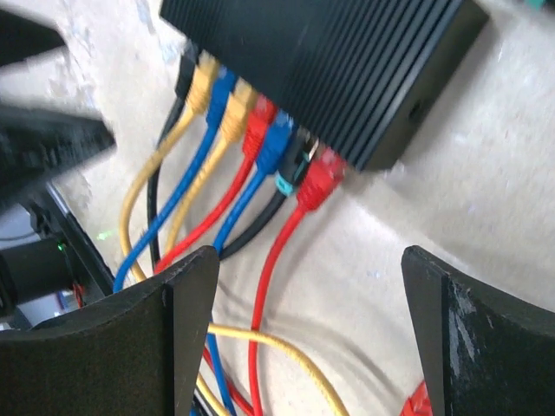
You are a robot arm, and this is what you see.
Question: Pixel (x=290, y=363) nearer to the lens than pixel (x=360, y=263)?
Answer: no

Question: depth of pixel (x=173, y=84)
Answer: approximately 257 mm

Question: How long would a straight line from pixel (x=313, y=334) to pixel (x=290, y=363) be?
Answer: approximately 36 mm

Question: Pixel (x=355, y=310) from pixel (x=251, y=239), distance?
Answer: approximately 69 mm

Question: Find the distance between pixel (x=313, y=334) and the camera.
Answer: approximately 218 mm

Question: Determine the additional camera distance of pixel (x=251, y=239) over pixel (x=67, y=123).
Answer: approximately 83 mm

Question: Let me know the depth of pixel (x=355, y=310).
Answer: approximately 193 mm

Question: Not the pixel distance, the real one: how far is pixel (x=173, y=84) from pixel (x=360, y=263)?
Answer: approximately 171 mm

